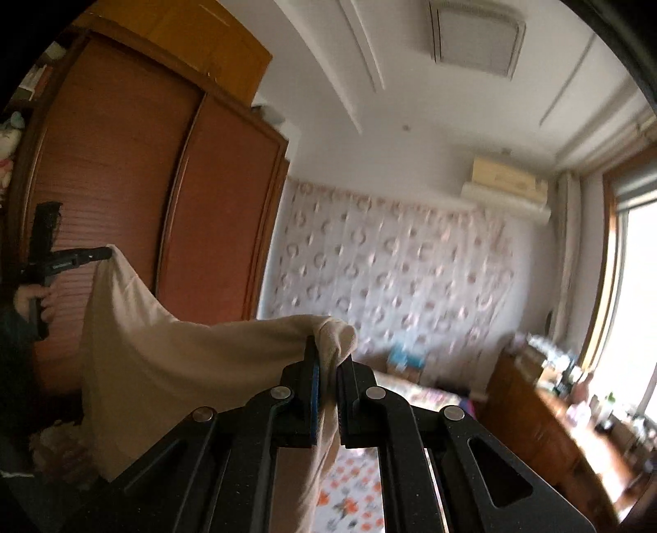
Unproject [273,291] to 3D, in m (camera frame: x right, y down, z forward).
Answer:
(-0.525, 0.109, 2.470)

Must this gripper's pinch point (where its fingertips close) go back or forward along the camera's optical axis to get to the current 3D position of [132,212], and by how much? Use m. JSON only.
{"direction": "forward", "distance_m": 0.617}

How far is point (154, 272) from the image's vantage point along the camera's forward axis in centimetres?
92.8

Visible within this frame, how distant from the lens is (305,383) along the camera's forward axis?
8.3cm

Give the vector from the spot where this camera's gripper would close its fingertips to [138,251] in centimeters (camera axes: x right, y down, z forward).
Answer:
(-76.1, -15.3, 69.4)

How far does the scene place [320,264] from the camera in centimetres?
232.8

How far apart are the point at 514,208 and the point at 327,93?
5.827ft

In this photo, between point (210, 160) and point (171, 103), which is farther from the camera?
point (210, 160)

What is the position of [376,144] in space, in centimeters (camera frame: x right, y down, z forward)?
(45.8, -126.4, 212.4)

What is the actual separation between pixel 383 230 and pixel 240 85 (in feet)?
5.256

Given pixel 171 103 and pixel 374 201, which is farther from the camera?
pixel 374 201

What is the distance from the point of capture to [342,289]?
2.282 m

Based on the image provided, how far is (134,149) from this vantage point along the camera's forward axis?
645 mm

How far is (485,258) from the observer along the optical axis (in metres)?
1.903

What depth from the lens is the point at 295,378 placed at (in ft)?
0.286

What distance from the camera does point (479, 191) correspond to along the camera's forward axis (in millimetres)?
1714

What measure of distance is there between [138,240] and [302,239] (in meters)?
1.659

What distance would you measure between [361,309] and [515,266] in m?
1.482

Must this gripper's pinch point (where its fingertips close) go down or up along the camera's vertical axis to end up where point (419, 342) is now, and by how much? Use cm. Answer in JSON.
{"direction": "down", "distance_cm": 51.4}

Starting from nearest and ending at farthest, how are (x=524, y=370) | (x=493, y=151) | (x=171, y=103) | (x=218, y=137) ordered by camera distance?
(x=171, y=103) < (x=218, y=137) < (x=524, y=370) < (x=493, y=151)

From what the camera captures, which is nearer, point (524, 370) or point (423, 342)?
point (524, 370)

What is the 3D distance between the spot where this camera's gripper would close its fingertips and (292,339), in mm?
21

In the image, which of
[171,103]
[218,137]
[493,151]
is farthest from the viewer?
[493,151]

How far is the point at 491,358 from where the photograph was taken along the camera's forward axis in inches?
74.34

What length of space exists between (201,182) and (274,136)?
2.177 ft

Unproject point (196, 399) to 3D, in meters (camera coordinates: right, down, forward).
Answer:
(-0.073, 0.067, 0.119)

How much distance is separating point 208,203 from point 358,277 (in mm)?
1439
